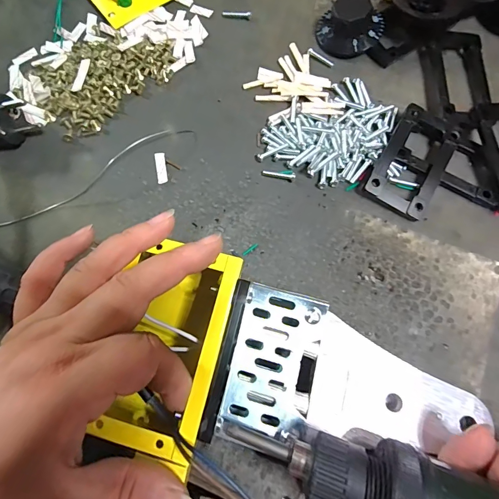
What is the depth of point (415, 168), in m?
0.24
